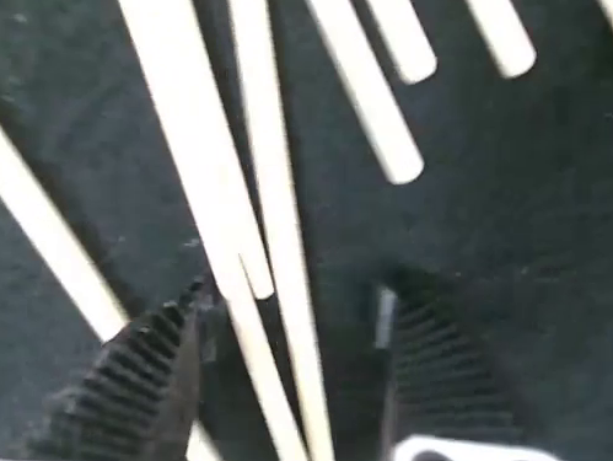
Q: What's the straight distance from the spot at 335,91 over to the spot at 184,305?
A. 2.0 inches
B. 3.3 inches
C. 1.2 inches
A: A
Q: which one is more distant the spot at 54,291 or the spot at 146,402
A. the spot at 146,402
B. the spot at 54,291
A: B
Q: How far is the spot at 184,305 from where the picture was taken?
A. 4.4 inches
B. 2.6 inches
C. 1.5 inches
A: A
